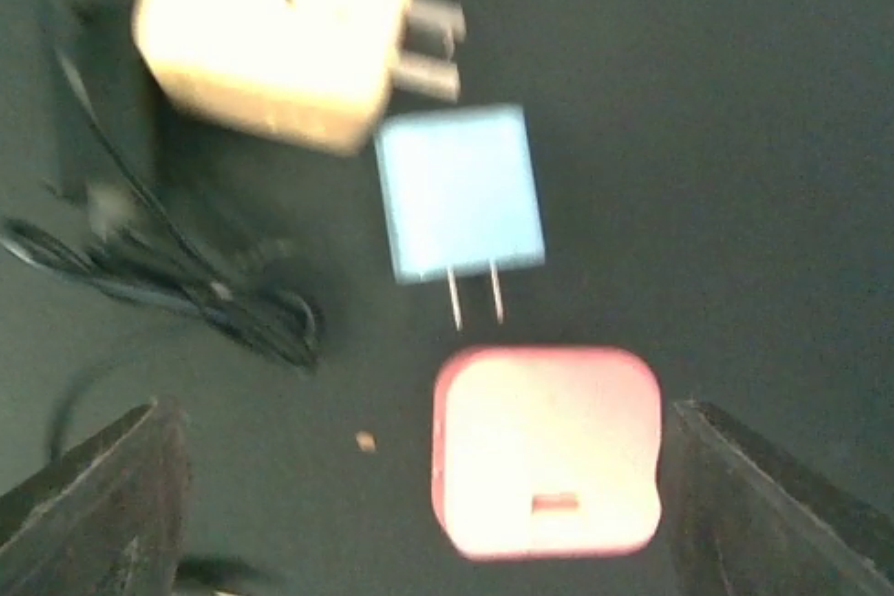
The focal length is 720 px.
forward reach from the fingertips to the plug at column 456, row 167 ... 4.3 in.
